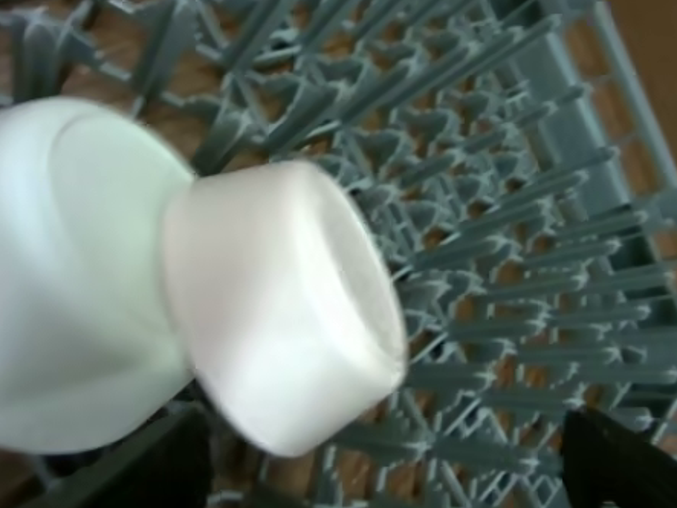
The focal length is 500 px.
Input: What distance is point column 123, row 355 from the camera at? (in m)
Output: About 0.147 m from the camera.
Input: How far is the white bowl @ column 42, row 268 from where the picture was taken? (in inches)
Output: 5.2 in from the camera.
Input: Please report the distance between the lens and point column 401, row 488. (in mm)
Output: 292 mm from the camera.
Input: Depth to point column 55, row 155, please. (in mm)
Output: Point column 55, row 155 sits about 145 mm away.
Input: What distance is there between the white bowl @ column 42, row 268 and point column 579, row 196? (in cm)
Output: roughly 39.7 cm
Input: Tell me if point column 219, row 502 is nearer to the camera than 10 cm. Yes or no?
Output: no
